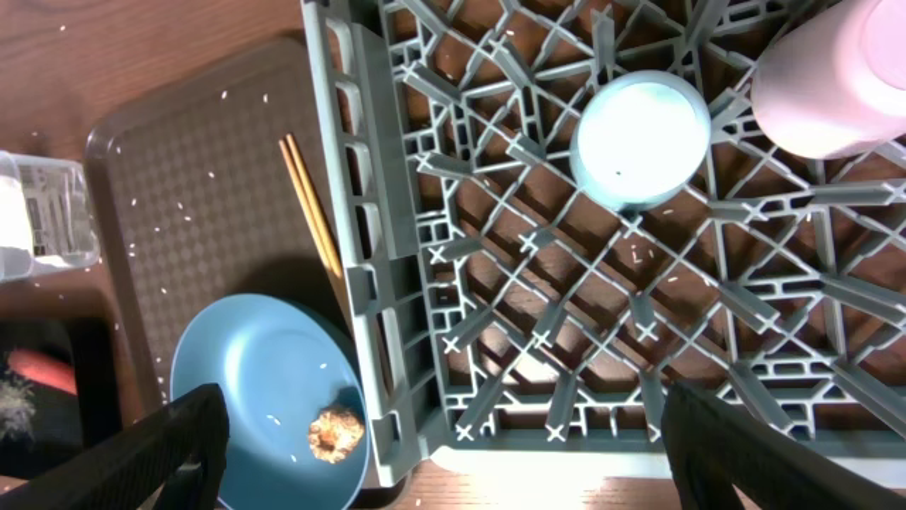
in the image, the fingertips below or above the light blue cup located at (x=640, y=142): below
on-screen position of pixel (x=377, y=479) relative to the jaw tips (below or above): below
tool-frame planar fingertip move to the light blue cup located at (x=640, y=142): 8.6 centimetres right / 3.0 centimetres up
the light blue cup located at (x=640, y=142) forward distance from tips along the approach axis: 13.8 centimetres
